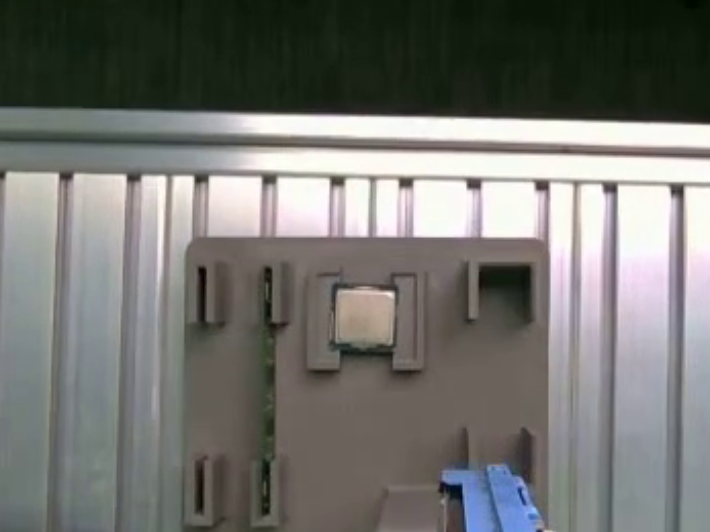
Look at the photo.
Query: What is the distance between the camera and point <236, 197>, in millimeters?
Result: 484 mm
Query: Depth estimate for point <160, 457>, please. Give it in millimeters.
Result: 476 mm
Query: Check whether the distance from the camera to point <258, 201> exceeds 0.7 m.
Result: no
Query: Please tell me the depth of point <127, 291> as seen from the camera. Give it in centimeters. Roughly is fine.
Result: 49 cm
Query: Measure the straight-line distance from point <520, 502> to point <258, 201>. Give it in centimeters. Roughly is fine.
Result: 32 cm
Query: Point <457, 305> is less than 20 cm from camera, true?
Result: no
